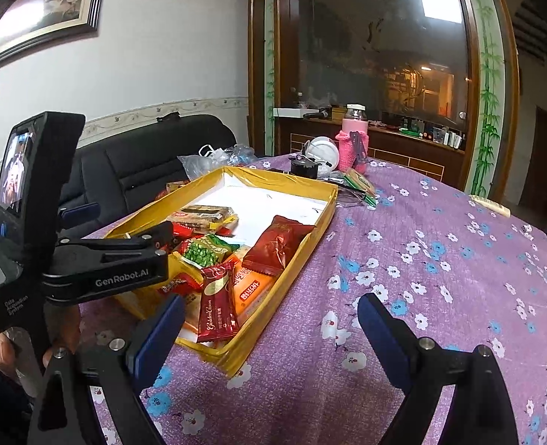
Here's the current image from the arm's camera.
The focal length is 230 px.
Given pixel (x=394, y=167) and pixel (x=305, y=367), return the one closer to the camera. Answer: Pixel (x=305, y=367)
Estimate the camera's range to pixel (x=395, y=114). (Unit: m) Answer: 1.150 metres
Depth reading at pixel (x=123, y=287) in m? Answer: 0.106 metres
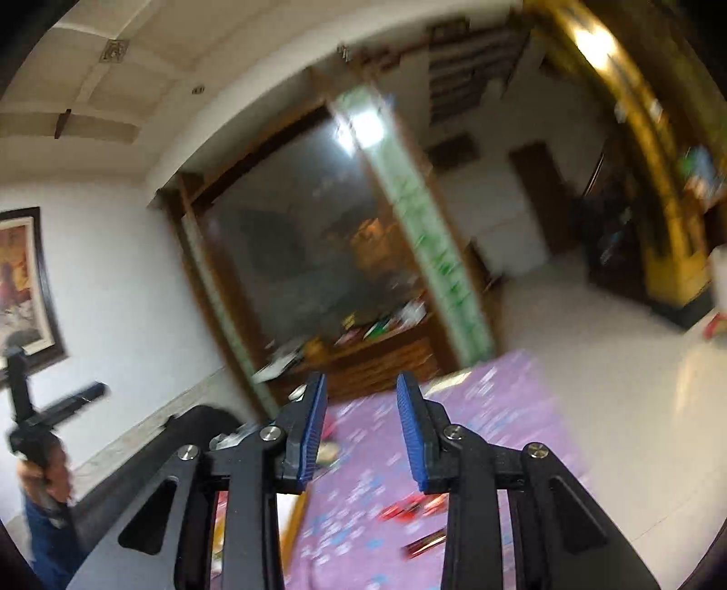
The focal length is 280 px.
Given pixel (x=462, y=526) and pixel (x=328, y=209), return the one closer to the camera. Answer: Pixel (x=462, y=526)
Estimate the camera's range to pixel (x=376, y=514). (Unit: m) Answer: 0.454 metres
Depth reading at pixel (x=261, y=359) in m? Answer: 1.850 metres
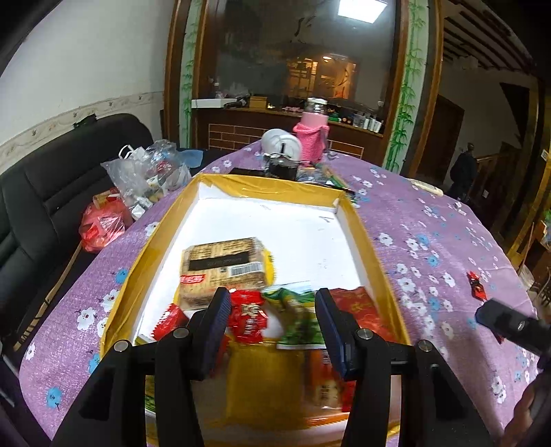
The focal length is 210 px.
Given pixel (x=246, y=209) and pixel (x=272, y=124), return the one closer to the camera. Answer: Pixel (x=246, y=209)
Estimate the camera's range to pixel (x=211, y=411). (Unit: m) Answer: 0.106 metres
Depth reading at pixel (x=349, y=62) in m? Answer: 0.921 metres
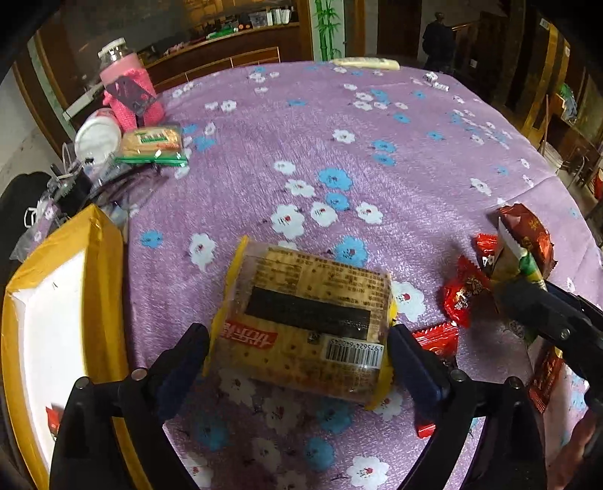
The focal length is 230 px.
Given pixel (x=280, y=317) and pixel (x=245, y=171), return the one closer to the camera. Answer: Pixel (x=280, y=317)
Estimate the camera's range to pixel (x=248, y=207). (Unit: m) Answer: 0.166 metres
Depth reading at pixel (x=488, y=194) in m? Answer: 0.164 metres
